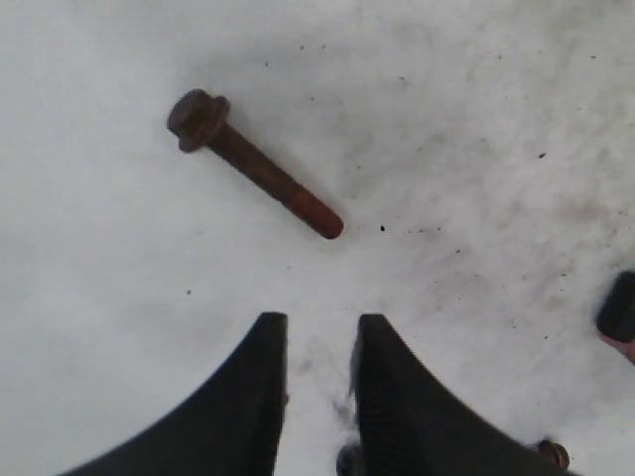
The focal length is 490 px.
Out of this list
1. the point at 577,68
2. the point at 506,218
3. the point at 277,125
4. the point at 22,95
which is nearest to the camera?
the point at 22,95

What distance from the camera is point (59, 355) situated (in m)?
0.180

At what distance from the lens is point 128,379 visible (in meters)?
0.194

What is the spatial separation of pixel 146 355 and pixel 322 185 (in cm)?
9.5

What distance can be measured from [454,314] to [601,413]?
154 mm

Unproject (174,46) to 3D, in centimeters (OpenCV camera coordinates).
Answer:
(-4.1, -4.8, 14.0)

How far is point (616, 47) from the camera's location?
0.180 metres

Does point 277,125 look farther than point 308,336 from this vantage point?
No

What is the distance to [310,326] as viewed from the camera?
20.6cm

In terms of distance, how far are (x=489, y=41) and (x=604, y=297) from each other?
0.156 m

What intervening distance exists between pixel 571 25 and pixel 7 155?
18.6 cm

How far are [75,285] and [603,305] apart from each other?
0.799 ft

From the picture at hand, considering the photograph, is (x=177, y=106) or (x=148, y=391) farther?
(x=148, y=391)

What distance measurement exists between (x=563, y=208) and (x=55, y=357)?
0.690 ft

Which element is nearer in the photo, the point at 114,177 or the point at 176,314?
the point at 114,177

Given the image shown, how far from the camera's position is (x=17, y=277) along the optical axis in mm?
161

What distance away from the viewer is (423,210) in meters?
0.192

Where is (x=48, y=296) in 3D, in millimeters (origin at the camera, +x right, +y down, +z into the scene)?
(-91, 27, 167)

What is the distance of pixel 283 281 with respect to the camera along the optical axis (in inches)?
7.50

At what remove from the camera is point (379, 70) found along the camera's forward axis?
16.0 cm

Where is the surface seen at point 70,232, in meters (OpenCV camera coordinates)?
(-0.079, 0.005, 0.159)

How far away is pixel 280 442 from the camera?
23.7cm

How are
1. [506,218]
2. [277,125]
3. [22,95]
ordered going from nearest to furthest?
1. [22,95]
2. [277,125]
3. [506,218]
